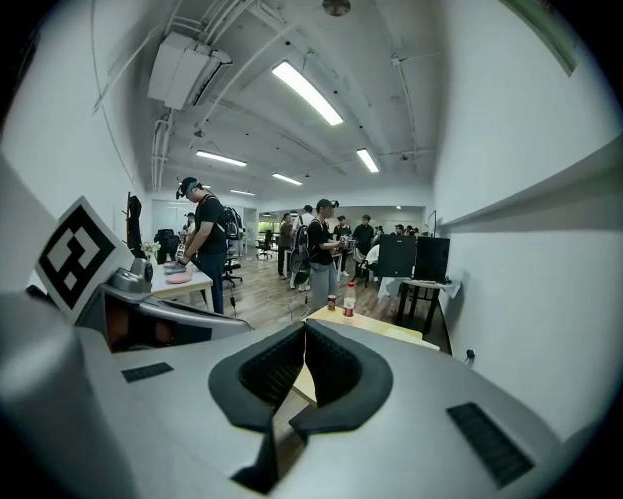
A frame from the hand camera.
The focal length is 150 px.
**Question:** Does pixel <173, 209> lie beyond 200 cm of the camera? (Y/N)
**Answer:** Y.

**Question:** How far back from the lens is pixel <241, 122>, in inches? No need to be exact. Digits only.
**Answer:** 97

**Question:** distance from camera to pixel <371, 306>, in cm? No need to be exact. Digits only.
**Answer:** 233

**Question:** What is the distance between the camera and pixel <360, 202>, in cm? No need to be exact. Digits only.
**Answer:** 479

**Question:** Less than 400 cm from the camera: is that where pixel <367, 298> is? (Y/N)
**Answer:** Y.

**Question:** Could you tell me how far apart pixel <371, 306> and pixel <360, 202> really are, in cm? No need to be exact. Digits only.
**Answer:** 357

